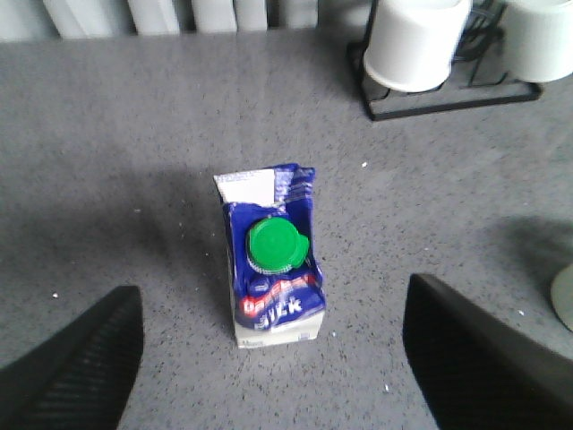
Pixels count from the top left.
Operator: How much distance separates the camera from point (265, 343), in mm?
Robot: approx. 411 mm
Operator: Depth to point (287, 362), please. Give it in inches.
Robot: approx. 16.4 in
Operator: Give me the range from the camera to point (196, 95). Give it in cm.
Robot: approx. 58.2 cm
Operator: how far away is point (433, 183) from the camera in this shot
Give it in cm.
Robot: approx. 52.2 cm
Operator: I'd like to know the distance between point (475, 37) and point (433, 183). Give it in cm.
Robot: approx. 16.9 cm
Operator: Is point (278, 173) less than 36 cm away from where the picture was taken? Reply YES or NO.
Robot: YES
